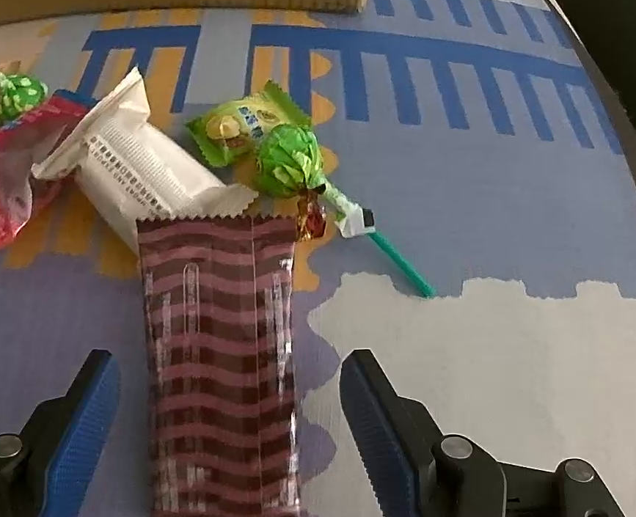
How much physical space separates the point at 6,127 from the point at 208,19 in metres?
0.119

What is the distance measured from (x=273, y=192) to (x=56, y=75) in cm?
13.3

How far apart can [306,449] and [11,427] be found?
0.316ft

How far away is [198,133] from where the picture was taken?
156mm

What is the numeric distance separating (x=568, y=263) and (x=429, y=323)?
6.8 cm

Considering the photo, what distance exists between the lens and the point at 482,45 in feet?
0.698

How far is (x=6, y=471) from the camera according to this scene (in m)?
0.059

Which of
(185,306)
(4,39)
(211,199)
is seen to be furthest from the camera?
(4,39)

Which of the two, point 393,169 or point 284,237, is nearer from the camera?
point 284,237

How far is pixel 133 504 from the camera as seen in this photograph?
11.3 centimetres

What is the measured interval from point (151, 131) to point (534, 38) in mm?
224

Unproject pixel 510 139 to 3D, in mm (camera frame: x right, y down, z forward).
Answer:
(88, -51, 185)

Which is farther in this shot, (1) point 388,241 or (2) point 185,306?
(1) point 388,241

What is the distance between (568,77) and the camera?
0.695ft

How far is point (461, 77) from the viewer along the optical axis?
199mm

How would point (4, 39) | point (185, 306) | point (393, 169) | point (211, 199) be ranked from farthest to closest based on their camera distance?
point (4, 39) > point (393, 169) > point (211, 199) > point (185, 306)

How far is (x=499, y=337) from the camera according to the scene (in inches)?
5.81

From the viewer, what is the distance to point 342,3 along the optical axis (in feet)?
0.663

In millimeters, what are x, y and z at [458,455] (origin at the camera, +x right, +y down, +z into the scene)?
(28, 37, 78)

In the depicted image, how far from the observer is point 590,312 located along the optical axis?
155 millimetres

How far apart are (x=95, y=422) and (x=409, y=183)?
5.28 inches

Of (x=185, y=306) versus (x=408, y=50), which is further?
(x=408, y=50)

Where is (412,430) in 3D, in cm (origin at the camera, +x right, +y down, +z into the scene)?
(2.0, 3.4, 8.6)
